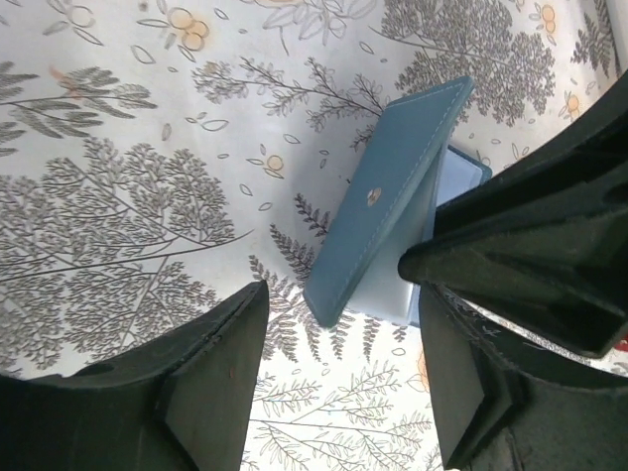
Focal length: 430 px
How far is the spot at pixel (476, 233) from where the picture was taken?
(1) 3.4 in
(2) 5.7 in
(3) 9.6 in
(4) 16.1 in
2

Would you say the spot at pixel (525, 441) or the spot at pixel (426, 183) is farther from the camera?
(1) the spot at pixel (426, 183)
(2) the spot at pixel (525, 441)
1

What distance separates the spot at pixel (438, 373) from the camera?
(1) 4.6 in
(2) 2.2 in
1

Determine the distance from the spot at pixel (214, 44) to the spot at pixel (426, 183).
(1) 8.2 in
(2) 27.7 in
(3) 4.4 in
(4) 15.0 in
3

Need depth of the spot at pixel (134, 91) from the camera.
(1) 7.2 in
(2) 3.9 in
1

distance camera the spot at pixel (214, 44)
(1) 4.9 in
(2) 3.2 in
(3) 7.6 in
3

How far is the spot at pixel (8, 393) from me, looking through this camera?
(1) 1.7 in
(2) 0.7 in
(3) 1.1 in
(4) 0.4 in
1

